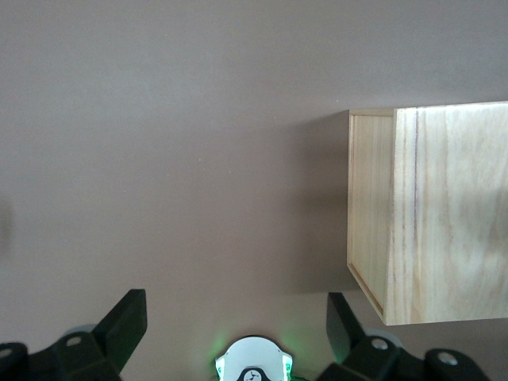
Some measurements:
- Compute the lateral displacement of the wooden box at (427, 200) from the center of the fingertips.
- right by 0.259 m
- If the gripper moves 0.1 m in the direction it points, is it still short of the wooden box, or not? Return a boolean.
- true
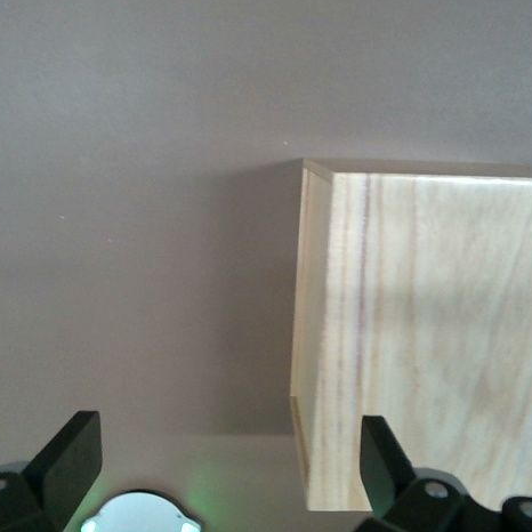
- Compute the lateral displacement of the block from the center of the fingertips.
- right by 0.180 m
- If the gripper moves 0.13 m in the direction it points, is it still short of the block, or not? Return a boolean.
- true
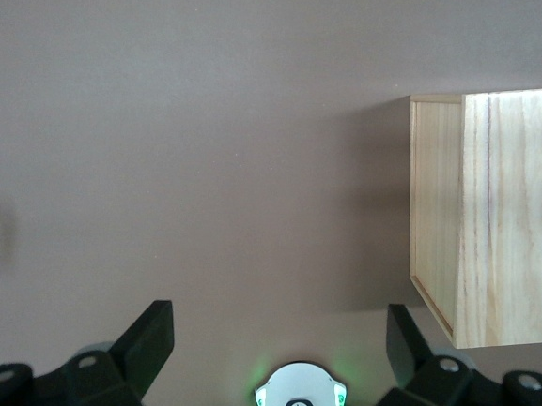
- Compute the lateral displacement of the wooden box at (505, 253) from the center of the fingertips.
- right by 0.271 m
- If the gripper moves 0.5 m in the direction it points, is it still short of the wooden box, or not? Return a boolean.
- false
